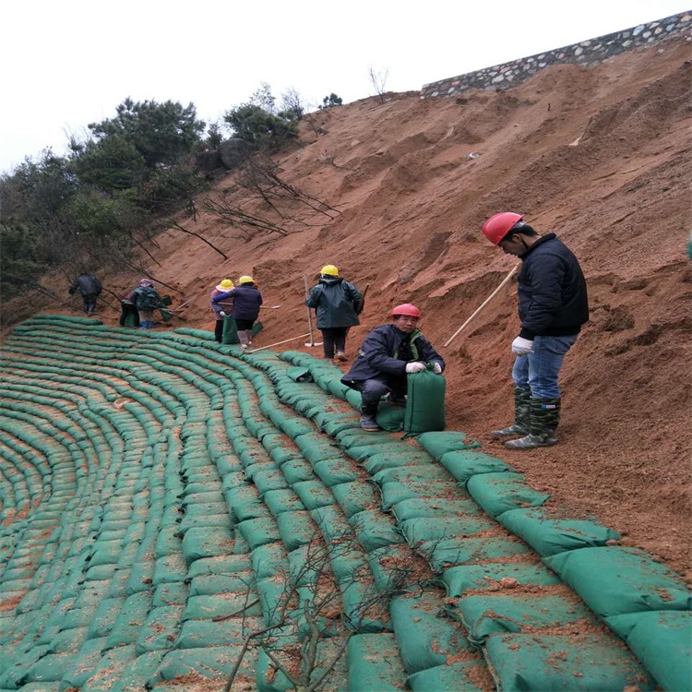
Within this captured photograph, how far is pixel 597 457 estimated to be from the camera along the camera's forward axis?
2980mm

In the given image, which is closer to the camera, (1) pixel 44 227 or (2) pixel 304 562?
(2) pixel 304 562

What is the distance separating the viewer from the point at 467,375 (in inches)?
186

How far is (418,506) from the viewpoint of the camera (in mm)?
2770

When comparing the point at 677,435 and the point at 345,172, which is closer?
the point at 677,435

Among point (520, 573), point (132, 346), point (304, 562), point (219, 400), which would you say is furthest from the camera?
point (132, 346)

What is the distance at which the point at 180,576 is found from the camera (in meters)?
3.20

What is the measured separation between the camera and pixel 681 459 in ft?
8.71

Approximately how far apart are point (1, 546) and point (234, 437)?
2065 mm

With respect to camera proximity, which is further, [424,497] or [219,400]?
[219,400]

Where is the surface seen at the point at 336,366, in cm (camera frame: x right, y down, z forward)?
(-9, 19, 593)

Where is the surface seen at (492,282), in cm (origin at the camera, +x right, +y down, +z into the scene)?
(132, -57, 589)

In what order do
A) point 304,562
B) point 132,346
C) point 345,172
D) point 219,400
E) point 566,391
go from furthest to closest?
point 345,172 → point 132,346 → point 219,400 → point 566,391 → point 304,562

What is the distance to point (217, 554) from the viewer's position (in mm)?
3266

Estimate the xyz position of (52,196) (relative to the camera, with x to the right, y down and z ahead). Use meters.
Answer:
(-7.65, -3.91, 17.06)

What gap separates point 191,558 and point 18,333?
435 inches

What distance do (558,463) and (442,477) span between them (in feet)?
1.77

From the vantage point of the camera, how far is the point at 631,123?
7680 mm

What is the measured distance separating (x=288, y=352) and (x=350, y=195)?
6.42 m

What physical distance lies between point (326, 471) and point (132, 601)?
1139 millimetres

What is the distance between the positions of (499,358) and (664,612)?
3018 mm

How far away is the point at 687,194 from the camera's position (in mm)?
4875

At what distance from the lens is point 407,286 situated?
23.9ft
